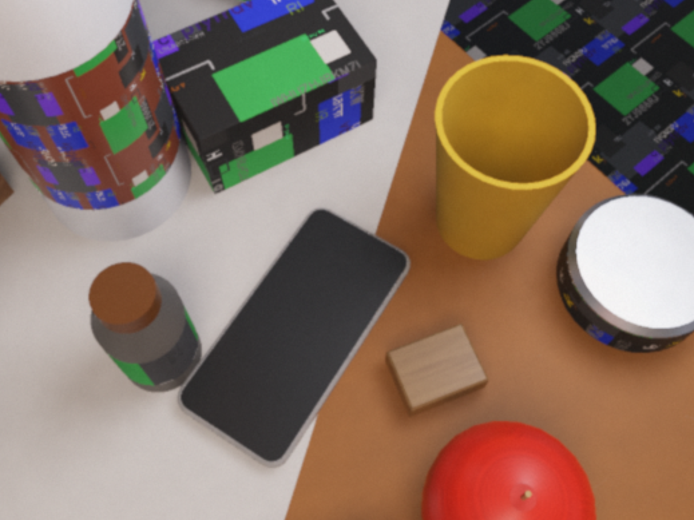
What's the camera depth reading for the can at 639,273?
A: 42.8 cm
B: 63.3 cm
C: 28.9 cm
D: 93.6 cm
A: 42.8 cm
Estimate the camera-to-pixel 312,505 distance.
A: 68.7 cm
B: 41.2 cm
B: 41.2 cm
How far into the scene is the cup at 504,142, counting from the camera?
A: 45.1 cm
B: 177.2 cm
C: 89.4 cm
A: 45.1 cm
